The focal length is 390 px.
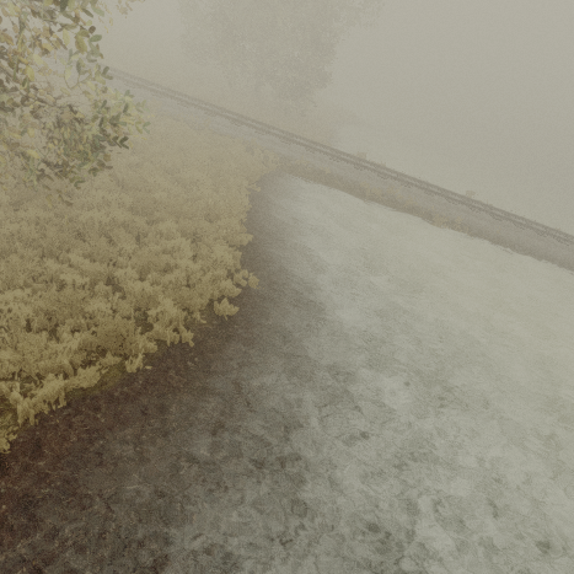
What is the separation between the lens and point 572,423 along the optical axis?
976cm

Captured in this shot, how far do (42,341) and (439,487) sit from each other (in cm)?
725

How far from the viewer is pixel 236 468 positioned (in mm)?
5929

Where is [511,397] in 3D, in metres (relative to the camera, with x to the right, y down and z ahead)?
(5.92, 2.92, 9.89)

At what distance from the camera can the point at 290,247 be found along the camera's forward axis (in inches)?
512

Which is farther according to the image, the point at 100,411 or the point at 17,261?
the point at 17,261

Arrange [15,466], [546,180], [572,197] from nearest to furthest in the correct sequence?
[15,466] → [572,197] → [546,180]

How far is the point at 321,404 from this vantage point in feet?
24.8

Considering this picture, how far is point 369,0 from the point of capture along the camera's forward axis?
3073 centimetres

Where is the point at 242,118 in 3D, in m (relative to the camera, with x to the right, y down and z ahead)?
(-2.44, -9.47, 23.24)

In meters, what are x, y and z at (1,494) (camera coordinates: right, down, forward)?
(-3.47, 2.54, 4.77)

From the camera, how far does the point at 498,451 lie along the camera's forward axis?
8.02 metres

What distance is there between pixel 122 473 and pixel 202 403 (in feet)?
5.55

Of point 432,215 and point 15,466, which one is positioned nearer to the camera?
point 15,466

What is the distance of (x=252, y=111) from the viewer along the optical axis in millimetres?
28002

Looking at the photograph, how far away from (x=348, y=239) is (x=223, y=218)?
5631 mm

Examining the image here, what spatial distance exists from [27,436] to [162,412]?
5.94 ft

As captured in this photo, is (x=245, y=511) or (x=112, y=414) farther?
(x=112, y=414)

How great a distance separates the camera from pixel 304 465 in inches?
249

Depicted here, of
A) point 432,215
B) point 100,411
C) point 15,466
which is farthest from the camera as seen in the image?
point 432,215

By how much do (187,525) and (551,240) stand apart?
79.9 ft

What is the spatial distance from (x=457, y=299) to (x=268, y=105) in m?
22.8
